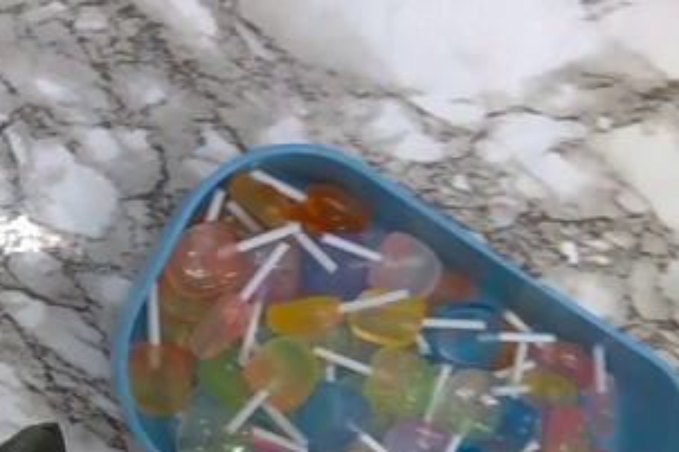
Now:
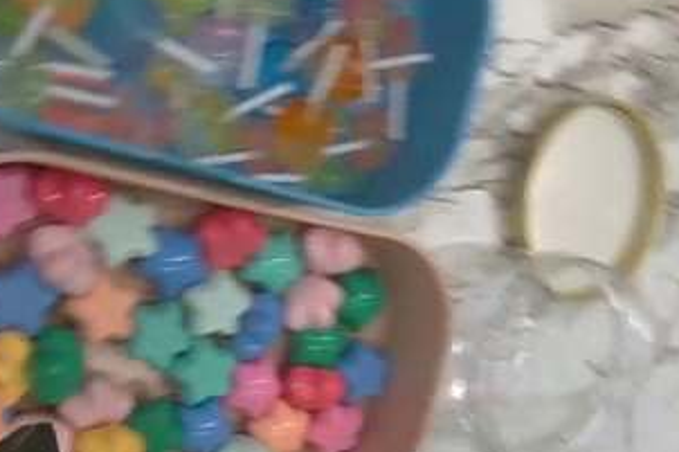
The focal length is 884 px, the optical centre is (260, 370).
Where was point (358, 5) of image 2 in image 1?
[559, 434]
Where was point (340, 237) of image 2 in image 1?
out of view
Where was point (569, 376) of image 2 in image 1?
out of view
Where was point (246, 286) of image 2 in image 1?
out of view
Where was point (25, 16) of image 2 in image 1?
[248, 396]
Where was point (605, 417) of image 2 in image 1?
out of view
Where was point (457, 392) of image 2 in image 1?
out of view
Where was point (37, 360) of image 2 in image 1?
out of view
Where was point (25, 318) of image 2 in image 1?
out of view
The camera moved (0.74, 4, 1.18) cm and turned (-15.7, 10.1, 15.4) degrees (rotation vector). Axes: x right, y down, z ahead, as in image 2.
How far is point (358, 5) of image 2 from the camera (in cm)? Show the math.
In image 1: (559, 434)
Lens distortion: small
Without the rotation = (559, 434) rotated by (15.7, -10.1, -15.4) degrees = (374, 133)
Shift in y = 133 - 5 = 128 px
Pixels from centre = 133 - 370 = -237 px
Depth = (focal length · move down - pixels from centre · move ahead) / shift = (884 · 4 - (-237) · 1.18) / 128 = (3536 - (-279.66)) / 128 = 3815.66 / 128 = 29.8 cm
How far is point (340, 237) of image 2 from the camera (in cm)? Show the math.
In image 1: out of view, so can't triangulate
Depth ≈ 30.6 cm
